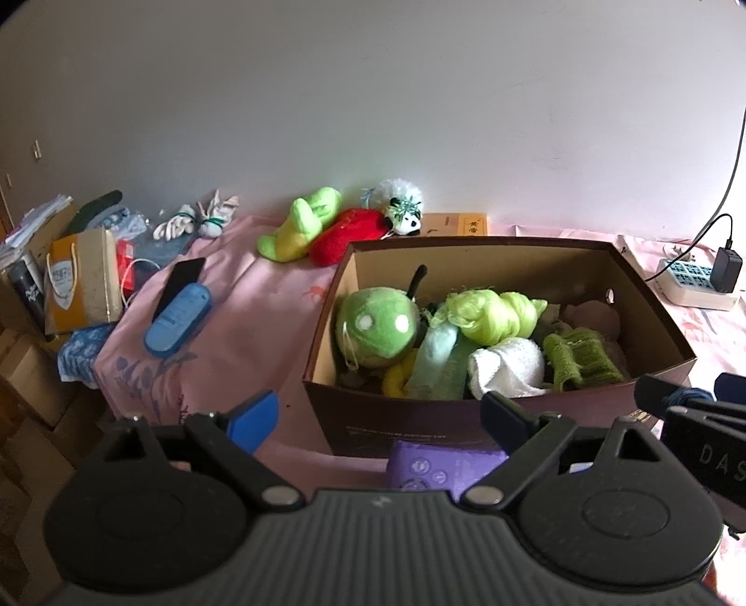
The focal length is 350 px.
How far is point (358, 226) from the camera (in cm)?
58.0
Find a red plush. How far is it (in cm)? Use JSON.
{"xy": [355, 223], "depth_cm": 58.4}
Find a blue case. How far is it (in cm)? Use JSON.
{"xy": [190, 306], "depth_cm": 49.4}
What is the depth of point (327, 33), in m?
0.483
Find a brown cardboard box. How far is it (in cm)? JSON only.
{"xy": [563, 272], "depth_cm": 39.0}
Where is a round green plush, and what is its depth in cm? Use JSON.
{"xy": [379, 318], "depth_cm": 29.9}
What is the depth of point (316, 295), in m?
0.537
